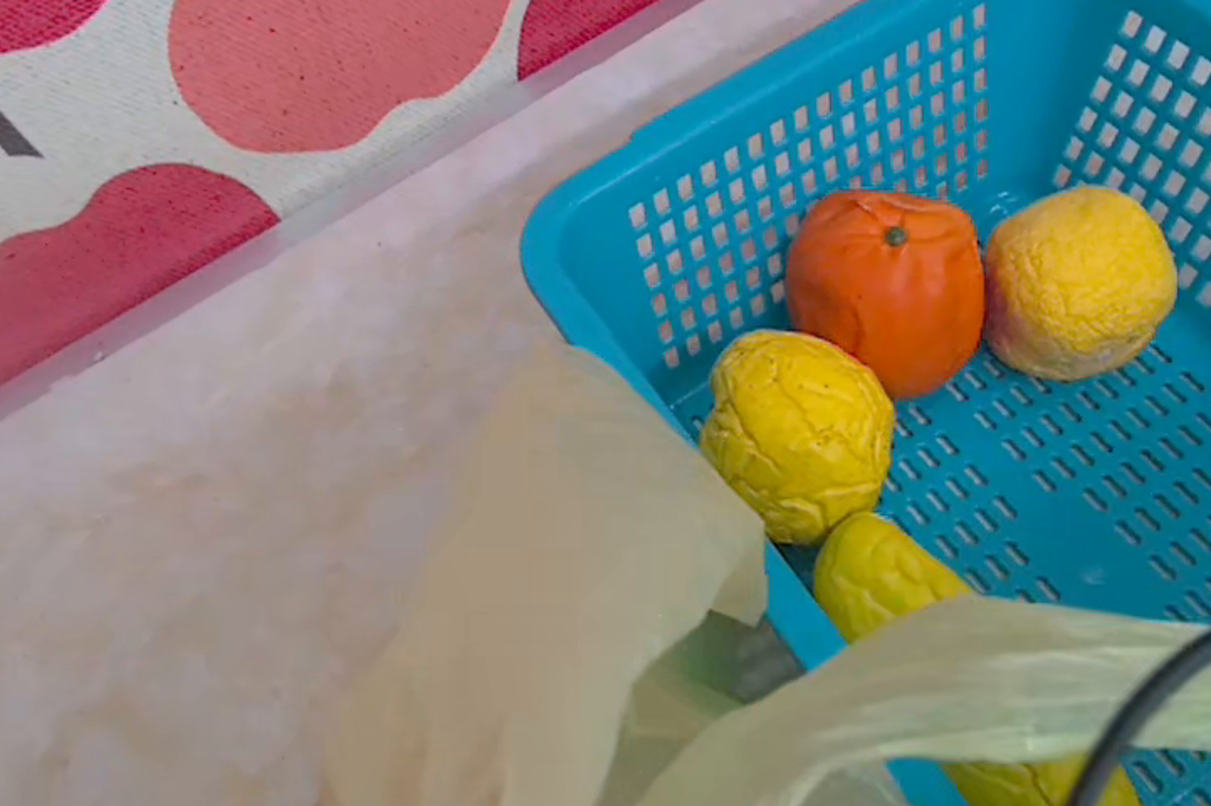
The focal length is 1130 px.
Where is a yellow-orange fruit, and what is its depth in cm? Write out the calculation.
Position in the image: (1079, 279)
Opposite edges: (1047, 199), (1105, 371)
Apparent size = √((1105 - 1047)² + (371 - 199)²) = 182 px
True size ≈ 6.2 cm
Distance = focal length · true size / apparent size = 1130 · 6.2 / 182 = 38.5 cm
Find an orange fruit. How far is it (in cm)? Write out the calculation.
Position in the image: (885, 284)
Opposite edges: (788, 296), (985, 296)
Apparent size = 985 - 788 = 197 px
True size ≈ 7.0 cm
Distance = focal length · true size / apparent size = 1130 · 7.0 / 197 = 40.2 cm
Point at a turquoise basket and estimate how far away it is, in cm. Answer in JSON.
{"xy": [802, 74], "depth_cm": 41.9}
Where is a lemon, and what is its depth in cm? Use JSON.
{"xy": [802, 430], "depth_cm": 37.9}
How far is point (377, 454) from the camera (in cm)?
48.5
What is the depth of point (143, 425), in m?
0.514
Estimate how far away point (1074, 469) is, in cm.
42.1
